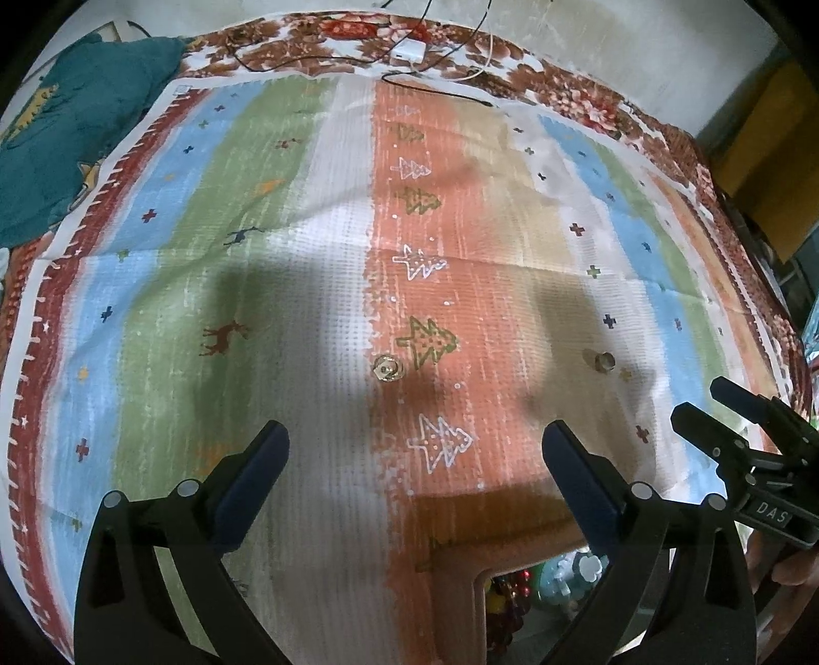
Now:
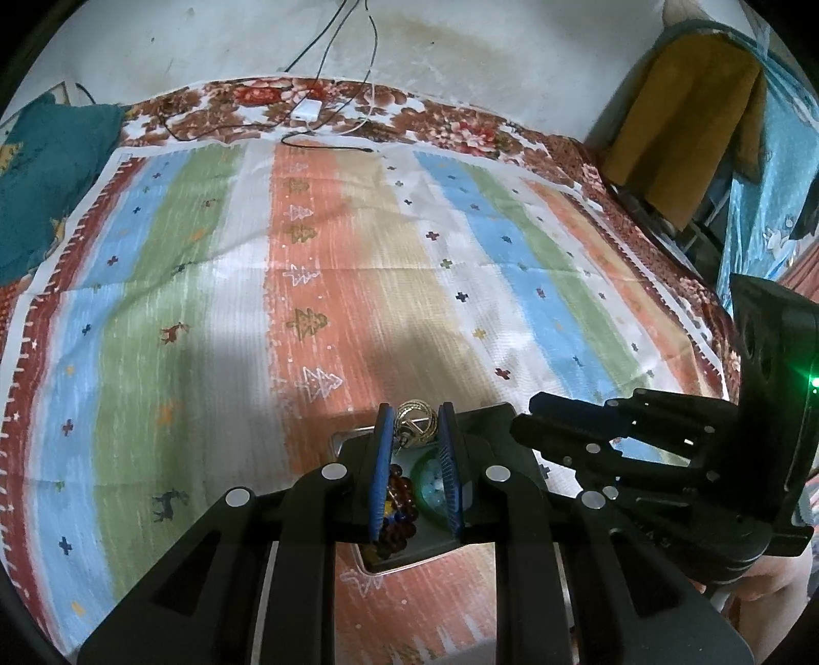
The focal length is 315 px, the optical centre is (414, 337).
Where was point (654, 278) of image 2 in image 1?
[755, 311]
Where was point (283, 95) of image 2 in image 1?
[379, 31]
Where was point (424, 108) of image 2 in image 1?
[542, 68]
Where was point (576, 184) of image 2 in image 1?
[691, 185]
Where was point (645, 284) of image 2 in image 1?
[748, 318]
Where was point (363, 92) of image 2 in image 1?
[474, 40]
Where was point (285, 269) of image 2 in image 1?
[395, 251]
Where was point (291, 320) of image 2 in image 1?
[403, 336]
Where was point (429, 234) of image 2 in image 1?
[573, 226]
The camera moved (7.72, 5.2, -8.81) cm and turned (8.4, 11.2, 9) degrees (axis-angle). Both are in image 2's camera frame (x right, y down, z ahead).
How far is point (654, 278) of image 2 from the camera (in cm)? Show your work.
Match in image 1: (755, 311)
Lens distortion: too large to triangulate
Depth ≈ 71.7 cm
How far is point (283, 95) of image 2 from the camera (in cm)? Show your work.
Match in image 1: (379, 31)
Lens distortion: too large to triangulate
Depth ≈ 63.1 cm
